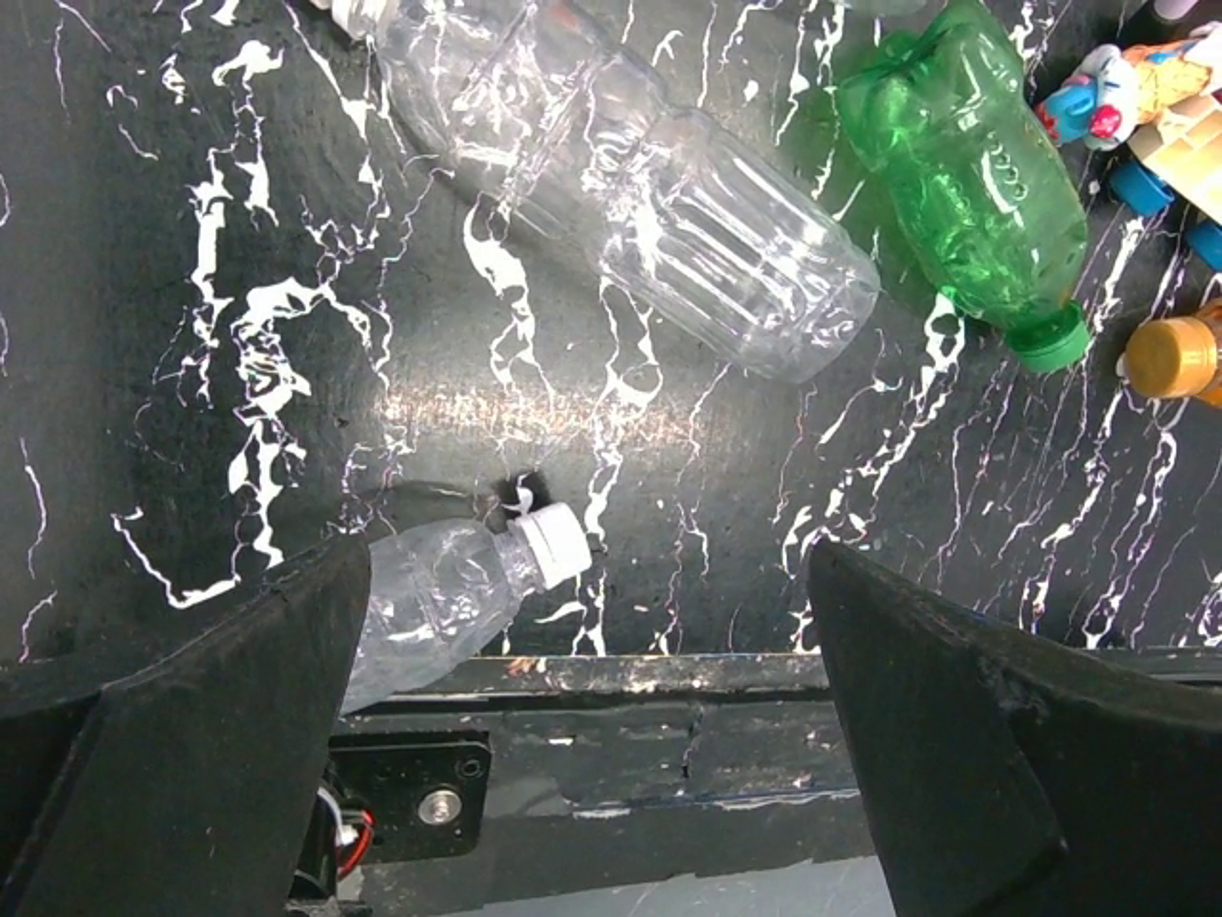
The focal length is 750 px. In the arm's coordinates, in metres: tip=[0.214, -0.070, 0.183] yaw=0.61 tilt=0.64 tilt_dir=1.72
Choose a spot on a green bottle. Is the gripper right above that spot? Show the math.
Green bottle: at (940, 123)
Spot straight below the gripper: (460, 388)
Gap right in the image ≈ 0.165 m
Gap up in the image ≈ 0.098 m
Image right, in the arm's axes = (cos(yaw), sin(yaw)) = (cos(0.61), sin(0.61)) = (0.820, 0.573)
Image up, in the arm's axes = (-sin(yaw), cos(yaw)) = (-0.573, 0.820)
Move = gap right × image right + gap up × image up = 0.165 × (0.820, 0.573) + 0.098 × (-0.573, 0.820) = (0.079, 0.175) m
Goal = tip + move = (0.214, -0.070) + (0.079, 0.175) = (0.293, 0.105) m
Distance to move = √(0.079² + 0.175²) = 0.192 m
Lined up (within 0.02 m)? 0.192 ≥ 0.02, so no
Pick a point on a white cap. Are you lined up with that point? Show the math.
White cap: at (554, 533)
Spot straight below the gripper: (460, 388)
Gap right in the image ≈ 0.030 m
Gap up in the image ≈ -0.054 m
Image right, in the arm's axes = (cos(yaw), sin(yaw)) = (cos(0.61), sin(0.61)) = (0.820, 0.573)
Image up, in the arm's axes = (-sin(yaw), cos(yaw)) = (-0.573, 0.820)
Move = gap right × image right + gap up × image up = 0.030 × (0.820, 0.573) + (-0.054) × (-0.573, 0.820) = (0.056, -0.027) m
Goal = tip + move = (0.214, -0.070) + (0.056, -0.027) = (0.270, -0.097) m
Distance to move = √(0.056² + (-0.027)²) = 0.062 m
Lined up (within 0.02 m)? 0.062 ≥ 0.02, so no
